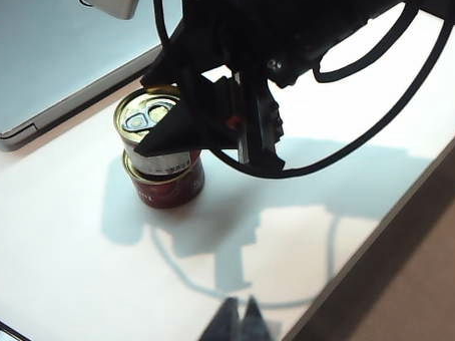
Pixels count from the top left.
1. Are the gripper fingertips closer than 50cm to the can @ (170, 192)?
yep
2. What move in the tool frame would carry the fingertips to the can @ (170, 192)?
left by 7.3cm, then down by 11.3cm, then forward by 19.6cm
